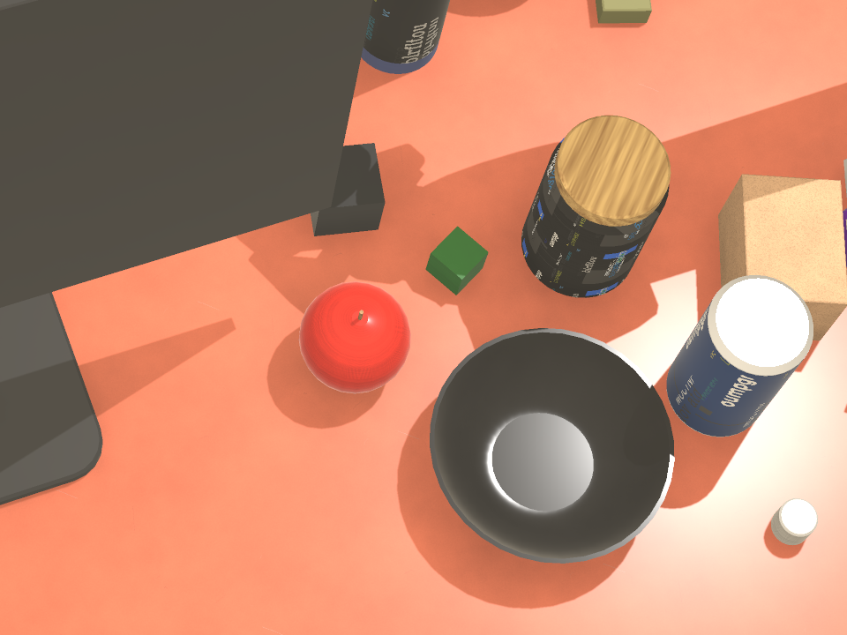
Query: I want to know how far the box at (788,240) is from the camera. [m] Round it.
Result: Roughly 1.5 m.
Query: Guess how far point (579,481) is from the lens. [m] Round it.
Result: Close to 1.4 m.
Query: Let me know whether the can at (739,355) is farther from the camera than 3 m. Reply YES or NO.
Result: NO.
